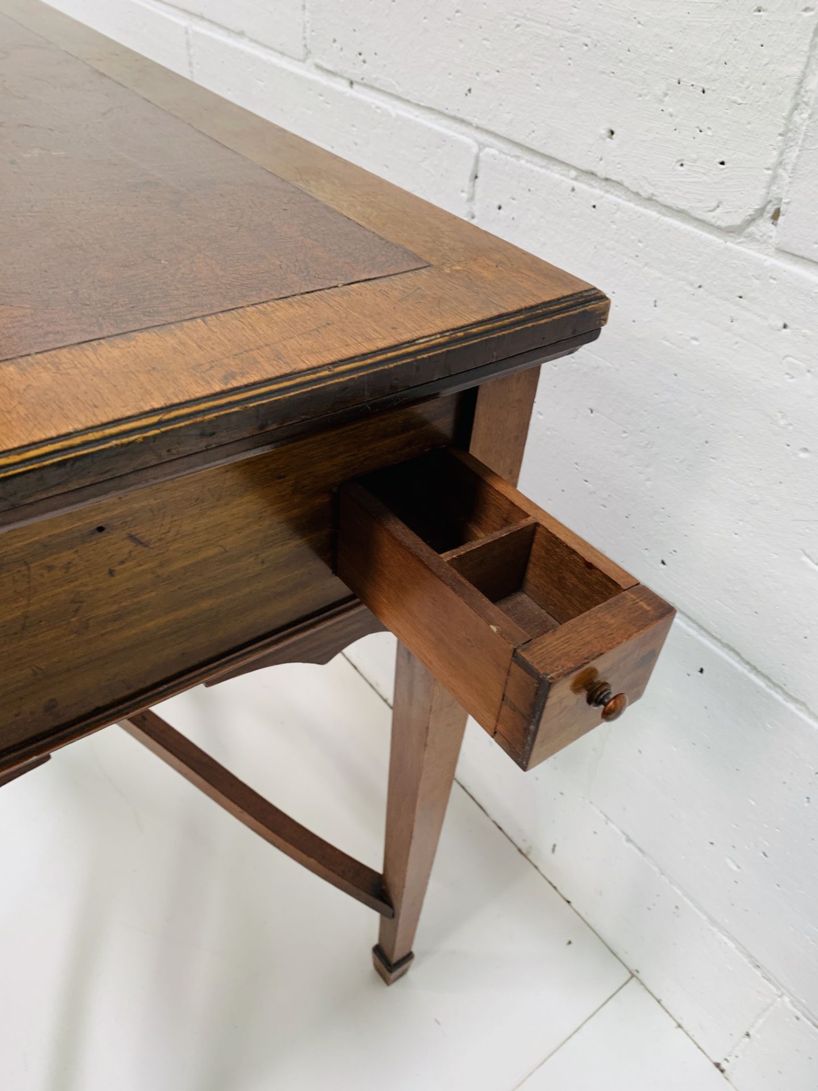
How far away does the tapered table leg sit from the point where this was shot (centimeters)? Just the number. 154
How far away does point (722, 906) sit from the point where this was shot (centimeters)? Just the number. 176
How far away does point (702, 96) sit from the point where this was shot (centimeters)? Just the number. 135
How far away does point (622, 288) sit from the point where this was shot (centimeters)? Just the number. 153
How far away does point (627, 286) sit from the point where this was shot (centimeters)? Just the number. 152
